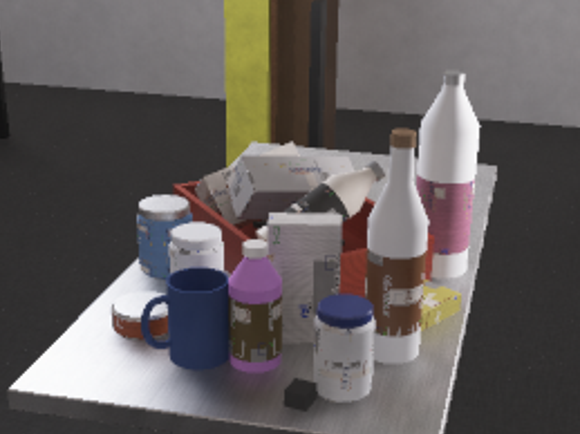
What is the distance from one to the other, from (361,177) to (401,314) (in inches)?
11.09

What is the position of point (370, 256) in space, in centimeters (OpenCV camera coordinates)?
(10.2, 4.9, 126.4)

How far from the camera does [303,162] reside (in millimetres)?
1605

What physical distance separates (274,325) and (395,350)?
0.16 m

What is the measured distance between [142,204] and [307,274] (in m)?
0.33

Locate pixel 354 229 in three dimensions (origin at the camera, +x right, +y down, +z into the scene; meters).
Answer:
(0.109, 0.021, 1.690)

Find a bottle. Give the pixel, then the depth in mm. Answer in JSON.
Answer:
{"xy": [397, 258], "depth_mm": 1241}

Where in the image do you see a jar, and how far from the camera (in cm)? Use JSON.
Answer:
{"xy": [343, 347], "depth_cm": 117.2}

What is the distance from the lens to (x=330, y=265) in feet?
4.27

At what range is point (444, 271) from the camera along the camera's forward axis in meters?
1.54

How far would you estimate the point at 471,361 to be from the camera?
262.6 centimetres

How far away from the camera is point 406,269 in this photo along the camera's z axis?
1248 mm

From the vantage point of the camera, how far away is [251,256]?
48.60 inches

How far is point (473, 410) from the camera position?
240.0cm

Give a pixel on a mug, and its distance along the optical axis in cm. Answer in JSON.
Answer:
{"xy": [193, 318], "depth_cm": 125.2}

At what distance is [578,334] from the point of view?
9.094ft
